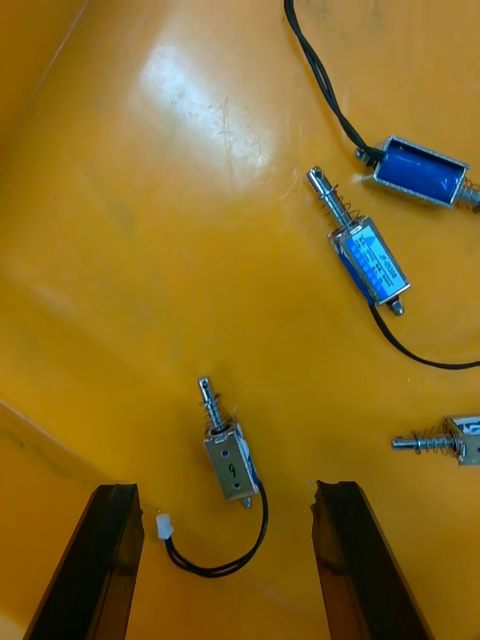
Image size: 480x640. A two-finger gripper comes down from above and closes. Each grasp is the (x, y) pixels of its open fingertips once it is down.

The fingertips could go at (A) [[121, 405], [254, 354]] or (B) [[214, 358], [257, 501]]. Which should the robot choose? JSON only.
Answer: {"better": "B", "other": "slips"}

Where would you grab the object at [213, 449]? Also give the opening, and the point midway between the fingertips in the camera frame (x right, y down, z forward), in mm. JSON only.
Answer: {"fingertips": [[190, 462], [272, 434]], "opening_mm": 38, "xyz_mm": [0, 59, 167]}

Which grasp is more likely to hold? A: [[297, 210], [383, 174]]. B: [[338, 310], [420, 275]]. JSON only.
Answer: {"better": "B", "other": "blocked"}

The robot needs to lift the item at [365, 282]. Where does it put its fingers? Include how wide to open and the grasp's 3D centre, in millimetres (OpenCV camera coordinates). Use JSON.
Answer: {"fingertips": [[320, 286], [409, 234]], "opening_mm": 37, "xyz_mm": [50, -19, 147]}

